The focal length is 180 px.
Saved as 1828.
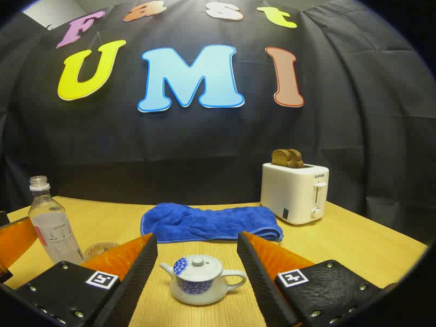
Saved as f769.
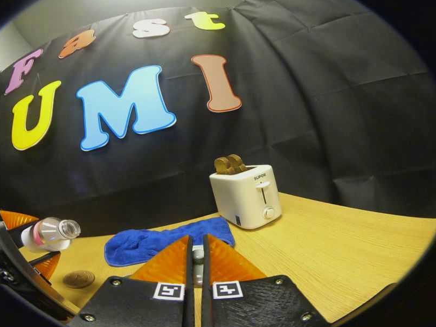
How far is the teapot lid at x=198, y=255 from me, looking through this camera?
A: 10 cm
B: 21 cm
A
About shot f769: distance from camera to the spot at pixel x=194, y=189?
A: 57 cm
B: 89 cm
A
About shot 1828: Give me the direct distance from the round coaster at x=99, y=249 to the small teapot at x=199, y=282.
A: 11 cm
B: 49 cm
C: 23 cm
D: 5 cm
C
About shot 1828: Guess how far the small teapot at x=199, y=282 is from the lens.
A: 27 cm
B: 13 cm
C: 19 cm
B
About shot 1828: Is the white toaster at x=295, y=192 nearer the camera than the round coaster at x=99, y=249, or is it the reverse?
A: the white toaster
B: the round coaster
B
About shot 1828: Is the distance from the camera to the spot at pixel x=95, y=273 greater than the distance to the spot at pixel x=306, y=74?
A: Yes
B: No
B
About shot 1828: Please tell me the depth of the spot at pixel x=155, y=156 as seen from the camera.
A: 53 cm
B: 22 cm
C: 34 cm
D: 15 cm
A
